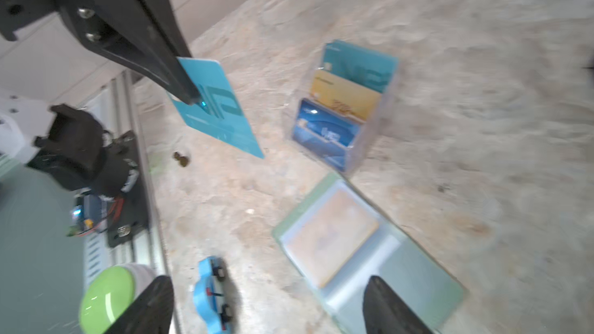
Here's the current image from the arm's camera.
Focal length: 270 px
Input: Follow the gripper's pointing line: does it get within 0.83 in of the teal card near x=220, y=110?
Output: Nope
Input: Going 1.6 in along the direction the fingers point: short of the teal card near x=220, y=110 still?
Output: Yep
